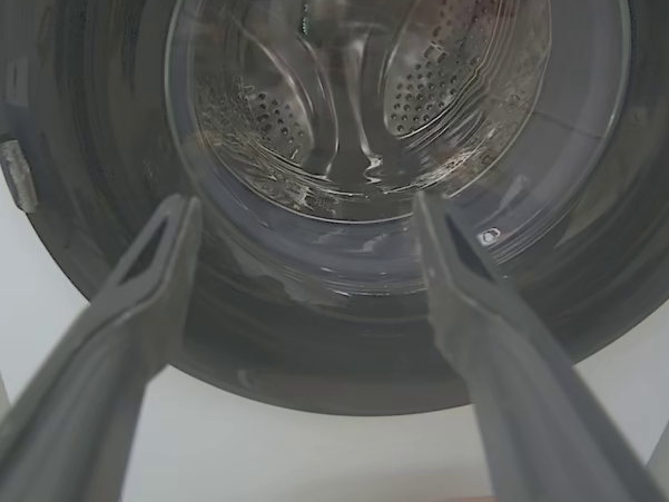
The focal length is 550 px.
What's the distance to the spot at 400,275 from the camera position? 45.3 cm
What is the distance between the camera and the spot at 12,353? 43.8 cm
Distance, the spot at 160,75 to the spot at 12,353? 26.4 cm
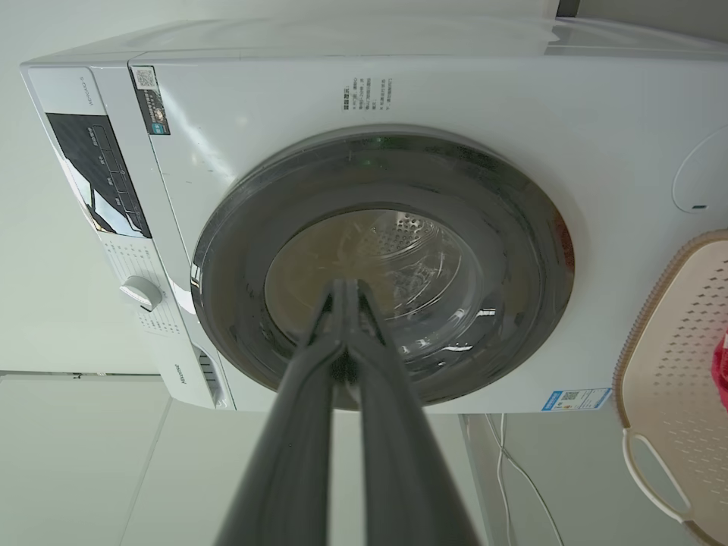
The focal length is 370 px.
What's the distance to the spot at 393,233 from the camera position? 51.9 cm
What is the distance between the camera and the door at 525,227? 43.3 cm
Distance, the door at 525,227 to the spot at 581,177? 8.6 cm
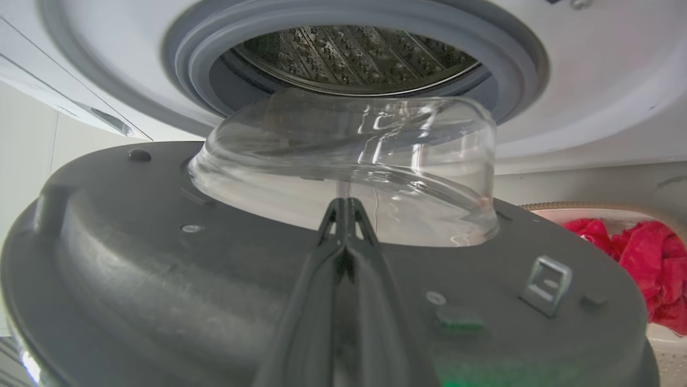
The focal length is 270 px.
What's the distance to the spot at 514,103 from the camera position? 25.1 cm
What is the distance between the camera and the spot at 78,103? 29.6 cm
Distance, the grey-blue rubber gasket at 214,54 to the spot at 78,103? 23.0 cm
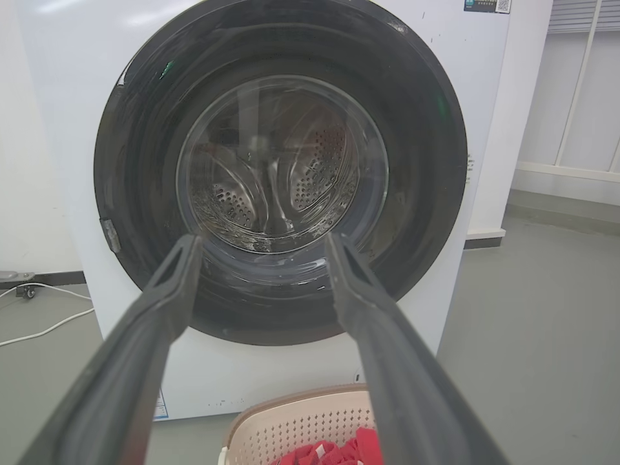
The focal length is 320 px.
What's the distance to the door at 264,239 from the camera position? 53.5 cm
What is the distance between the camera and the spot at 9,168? 83.1 cm
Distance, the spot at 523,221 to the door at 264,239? 152.8 cm
